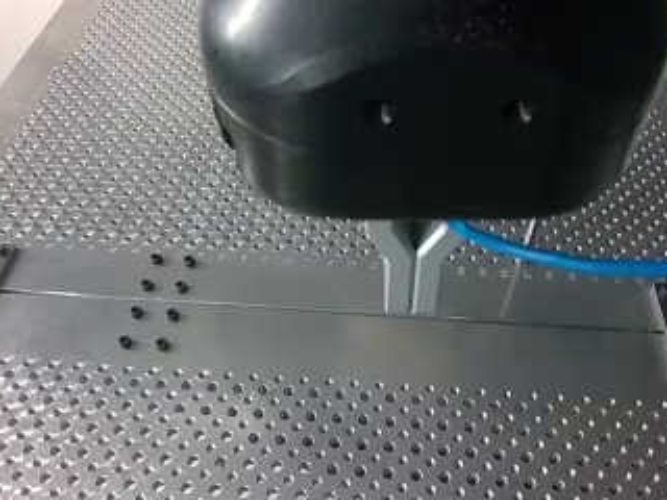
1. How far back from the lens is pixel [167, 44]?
831 mm.
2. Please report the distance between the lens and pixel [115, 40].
837 mm.
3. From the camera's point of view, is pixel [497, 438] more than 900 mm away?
No.
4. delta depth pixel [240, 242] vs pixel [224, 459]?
139 mm.
